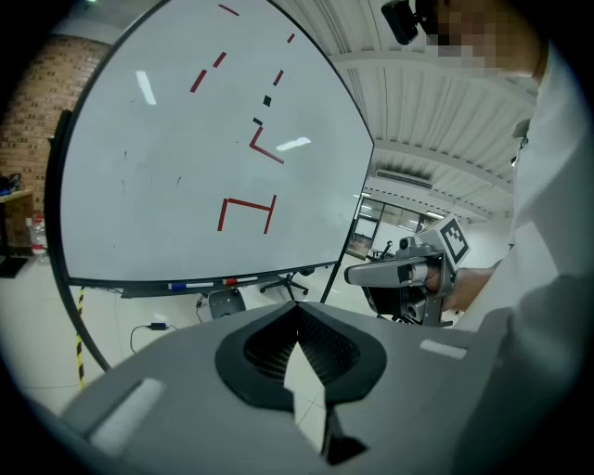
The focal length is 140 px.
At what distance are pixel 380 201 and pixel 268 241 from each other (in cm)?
513.9

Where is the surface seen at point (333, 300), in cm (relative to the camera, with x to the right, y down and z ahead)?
(63.6, 113.7, 231.1)

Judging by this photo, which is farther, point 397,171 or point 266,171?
point 397,171

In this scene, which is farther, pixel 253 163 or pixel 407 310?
pixel 253 163

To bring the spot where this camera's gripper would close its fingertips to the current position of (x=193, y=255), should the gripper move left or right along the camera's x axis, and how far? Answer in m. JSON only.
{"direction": "left", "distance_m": 0.257}

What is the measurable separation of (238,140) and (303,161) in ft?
0.75

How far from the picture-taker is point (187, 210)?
251mm

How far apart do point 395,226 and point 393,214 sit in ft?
1.49

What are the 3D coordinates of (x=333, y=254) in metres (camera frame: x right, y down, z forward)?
(0.226, 0.117, 0.859)

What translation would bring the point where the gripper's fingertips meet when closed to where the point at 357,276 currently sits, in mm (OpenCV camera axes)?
(67, -2, 54)

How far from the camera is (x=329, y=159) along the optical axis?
0.53 meters

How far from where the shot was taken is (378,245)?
4.43 metres

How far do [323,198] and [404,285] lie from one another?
19.69 inches

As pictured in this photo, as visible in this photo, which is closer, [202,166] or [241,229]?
[202,166]

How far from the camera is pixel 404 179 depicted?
2805 millimetres

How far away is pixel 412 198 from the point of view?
147.95 inches

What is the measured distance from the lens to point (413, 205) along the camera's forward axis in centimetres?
395.1

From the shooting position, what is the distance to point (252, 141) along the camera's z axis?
30.0 centimetres

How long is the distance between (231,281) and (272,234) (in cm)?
19.2

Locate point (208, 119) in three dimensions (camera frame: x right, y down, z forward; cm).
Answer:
(-18.6, -24.4, 21.1)

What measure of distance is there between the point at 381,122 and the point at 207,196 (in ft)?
9.03

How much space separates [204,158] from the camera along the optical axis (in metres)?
0.24

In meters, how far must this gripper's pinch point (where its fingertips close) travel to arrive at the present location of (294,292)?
2.12

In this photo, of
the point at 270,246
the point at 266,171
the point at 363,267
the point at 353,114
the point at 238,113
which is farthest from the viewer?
the point at 353,114

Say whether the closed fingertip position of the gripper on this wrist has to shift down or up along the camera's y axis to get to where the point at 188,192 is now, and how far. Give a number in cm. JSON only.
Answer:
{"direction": "up", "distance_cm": 14.5}

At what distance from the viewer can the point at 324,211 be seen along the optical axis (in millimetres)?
625

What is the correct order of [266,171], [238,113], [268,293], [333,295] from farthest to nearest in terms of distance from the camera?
1. [333,295]
2. [268,293]
3. [266,171]
4. [238,113]
